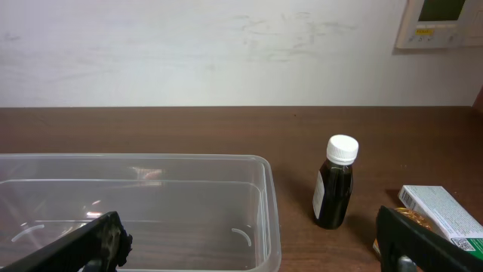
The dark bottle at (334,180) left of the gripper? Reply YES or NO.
NO.
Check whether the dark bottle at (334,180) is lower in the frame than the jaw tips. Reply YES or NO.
NO.
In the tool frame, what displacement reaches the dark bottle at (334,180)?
4.1 inches right / 3.3 inches down / 6.0 inches forward.
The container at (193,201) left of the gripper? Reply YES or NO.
YES.
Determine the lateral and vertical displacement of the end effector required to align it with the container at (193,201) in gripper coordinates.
2.2 inches left / 4.8 inches down.
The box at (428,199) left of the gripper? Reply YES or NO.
NO.
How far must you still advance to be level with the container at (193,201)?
6.3 inches.
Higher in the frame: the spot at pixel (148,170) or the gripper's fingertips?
The spot at pixel (148,170).
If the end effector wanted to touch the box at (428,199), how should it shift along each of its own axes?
9.2 inches right / 5.0 inches down / 6.7 inches forward.
